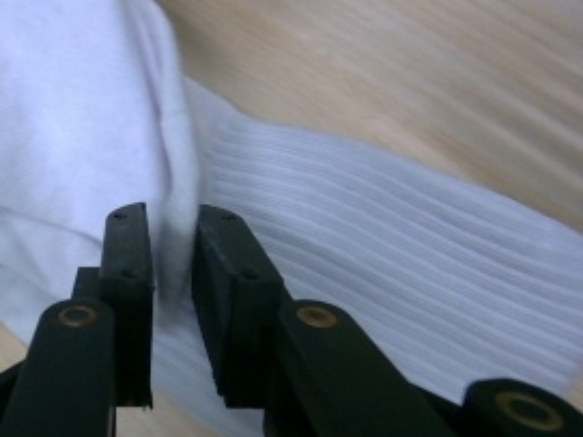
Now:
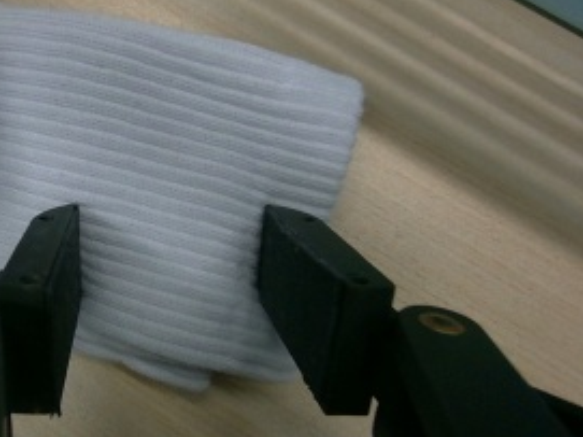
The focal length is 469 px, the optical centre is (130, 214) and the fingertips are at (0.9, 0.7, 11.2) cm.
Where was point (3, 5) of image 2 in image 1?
[256, 121]
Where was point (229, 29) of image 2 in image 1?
[485, 165]
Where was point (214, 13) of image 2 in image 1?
[471, 148]
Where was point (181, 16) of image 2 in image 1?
[434, 146]
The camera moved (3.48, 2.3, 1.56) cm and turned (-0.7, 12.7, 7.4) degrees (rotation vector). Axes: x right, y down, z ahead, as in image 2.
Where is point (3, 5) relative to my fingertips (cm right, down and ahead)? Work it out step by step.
Same point in image 1: (256, 121)
Lens distortion: small
Without the rotation = (256, 121) rotated by (0.7, -12.7, -7.4) degrees = (137, 110)
Parallax in x = 137 − 3 = 134 px
Pixels from centre = 137 − 130 = 7 px
Depth = (focal length × move right − pixels from centre × move ahead) ÷ parallax = (469 × 3.48 − 7 × 1.56) ÷ 134 = (1632.12 − 10.92) ÷ 134 = 1621.2 ÷ 134 = 12.1 cm
Right of the camera = (x − centre x) × depth ÷ focal length = (3 − 130) × 12.1 ÷ 469 = -3.3 cm
Down from the camera = (y − centre y) × depth ÷ focal length = (5 − 214) × 12.1 ÷ 469 = -5.4 cm
From the fingertips = (right, down, depth) − fingertips = (-3.3, -5.4, 12.1) − (0.9, 0.7, 11.2) = (-4.2, -6.1, 0.9) cm
Between the fingers? no
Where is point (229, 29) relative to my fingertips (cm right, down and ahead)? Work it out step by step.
Same point in image 1: (485, 165)
Lens distortion: small
Without the rotation = (485, 165) rotated by (0.7, -12.7, -7.4) degrees = (336, 132)
Parallax in x = 336 − 229 = 107 px
Pixels from centre = 336 − 130 = 206 px
Depth = (focal length × move right − pixels from centre × move ahead) ÷ parallax = (469 × 3.48 − 206 × 1.56) ÷ 107 = (1632.12 − 321.36) ÷ 107 = 1310.76 ÷ 107 = 12.3 cm
Right of the camera = (x − centre x) × depth ÷ focal length = (229 − 130) × 12.3 ÷ 469 = 2.6 cm
Down from the camera = (y − centre y) × depth ÷ focal length = (29 − 214) × 12.3 ÷ 469 = -4.9 cm
From the fingertips = (right, down, depth) − fingertips = (2.6, -4.9, 12.3) − (0.9, 0.7, 11.2) = (1.7, -5.6, 1.1) cm
Between the fingers? no
